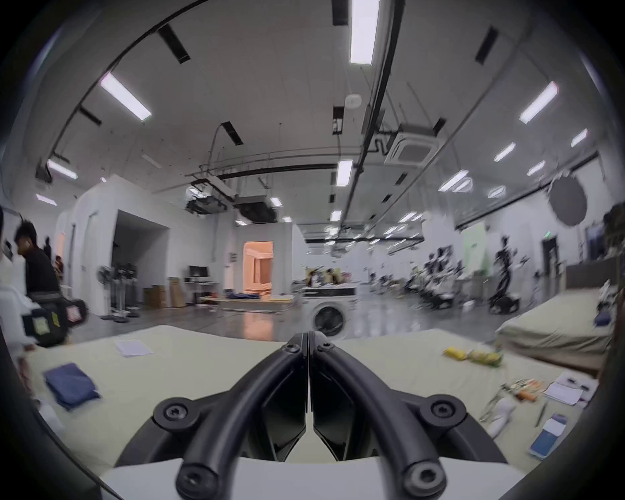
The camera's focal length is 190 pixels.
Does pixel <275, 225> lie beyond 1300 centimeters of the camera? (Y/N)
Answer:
N
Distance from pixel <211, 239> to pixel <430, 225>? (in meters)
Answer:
roughly 8.333 meters
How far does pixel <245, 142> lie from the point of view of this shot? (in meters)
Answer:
roughly 5.427 meters
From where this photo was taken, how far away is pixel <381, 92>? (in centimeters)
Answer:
roughly 214.2 centimeters
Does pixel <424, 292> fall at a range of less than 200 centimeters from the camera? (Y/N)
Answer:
N
